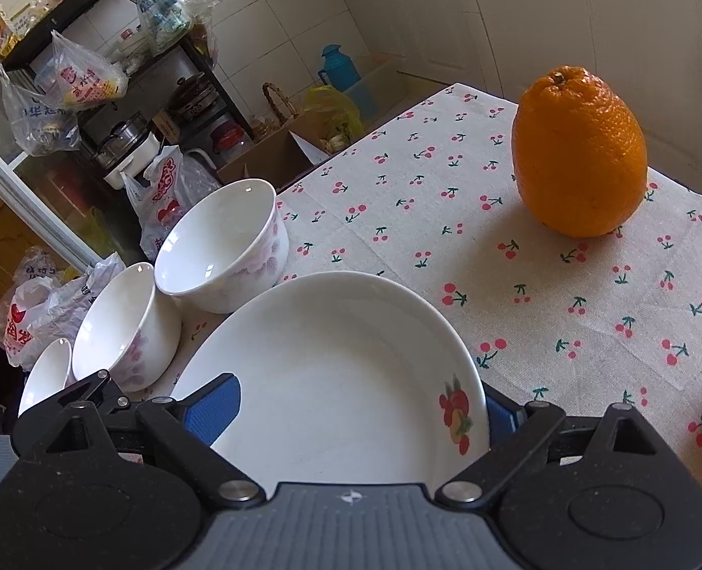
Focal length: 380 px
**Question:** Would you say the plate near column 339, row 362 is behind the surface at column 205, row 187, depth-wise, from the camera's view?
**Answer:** no

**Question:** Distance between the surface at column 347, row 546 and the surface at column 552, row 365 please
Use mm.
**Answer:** approximately 152 millimetres

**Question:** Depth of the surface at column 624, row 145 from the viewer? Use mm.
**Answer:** approximately 137 millimetres

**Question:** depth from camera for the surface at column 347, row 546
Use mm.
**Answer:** approximately 44 millimetres

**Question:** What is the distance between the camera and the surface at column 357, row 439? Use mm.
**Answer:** approximately 147 millimetres

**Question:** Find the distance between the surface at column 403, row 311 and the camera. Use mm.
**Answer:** approximately 152 millimetres

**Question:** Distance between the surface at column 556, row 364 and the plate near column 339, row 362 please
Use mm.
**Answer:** approximately 105 millimetres

